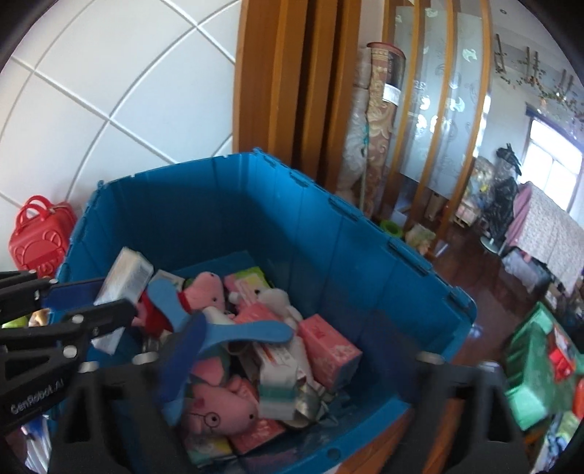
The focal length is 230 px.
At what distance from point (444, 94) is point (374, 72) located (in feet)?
1.267

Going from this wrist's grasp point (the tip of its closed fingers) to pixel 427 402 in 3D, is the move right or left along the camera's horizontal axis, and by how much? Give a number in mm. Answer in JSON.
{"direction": "right", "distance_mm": 46}

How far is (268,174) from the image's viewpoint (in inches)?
18.49

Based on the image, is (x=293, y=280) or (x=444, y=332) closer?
(x=444, y=332)

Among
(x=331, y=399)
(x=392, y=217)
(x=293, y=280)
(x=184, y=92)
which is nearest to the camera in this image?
(x=331, y=399)

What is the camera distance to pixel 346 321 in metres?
0.346

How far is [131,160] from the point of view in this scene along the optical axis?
57.7 centimetres

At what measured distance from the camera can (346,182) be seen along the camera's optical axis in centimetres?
104.4

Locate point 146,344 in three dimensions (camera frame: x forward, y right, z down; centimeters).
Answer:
(29.8, -23.8, 16.2)

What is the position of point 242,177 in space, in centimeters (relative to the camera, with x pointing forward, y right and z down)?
(54.7, -11.8, -18.0)

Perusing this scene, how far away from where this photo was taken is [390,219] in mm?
1427

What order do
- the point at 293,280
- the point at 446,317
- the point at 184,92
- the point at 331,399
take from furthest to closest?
the point at 184,92, the point at 293,280, the point at 331,399, the point at 446,317

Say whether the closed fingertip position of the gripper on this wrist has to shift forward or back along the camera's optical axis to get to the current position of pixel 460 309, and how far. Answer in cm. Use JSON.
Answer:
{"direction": "forward", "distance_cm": 5.0}

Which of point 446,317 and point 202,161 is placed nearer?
point 446,317

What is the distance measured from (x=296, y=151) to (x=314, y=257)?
60.4cm

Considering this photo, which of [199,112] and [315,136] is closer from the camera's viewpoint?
[199,112]

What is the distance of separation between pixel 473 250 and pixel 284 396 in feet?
10.258

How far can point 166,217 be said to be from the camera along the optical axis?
0.494 m

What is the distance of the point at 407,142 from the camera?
1068mm

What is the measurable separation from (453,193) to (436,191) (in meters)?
0.111

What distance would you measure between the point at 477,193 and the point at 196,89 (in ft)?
11.473

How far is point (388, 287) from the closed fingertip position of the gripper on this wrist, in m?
0.186

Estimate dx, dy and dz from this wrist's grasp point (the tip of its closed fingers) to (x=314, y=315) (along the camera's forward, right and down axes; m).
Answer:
(0.299, 0.050, 0.096)

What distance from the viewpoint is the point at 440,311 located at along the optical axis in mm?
197

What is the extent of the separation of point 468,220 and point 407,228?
219.0 cm

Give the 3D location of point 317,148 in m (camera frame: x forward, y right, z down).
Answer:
(0.845, 0.117, -0.407)

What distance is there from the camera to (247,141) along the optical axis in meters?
0.703
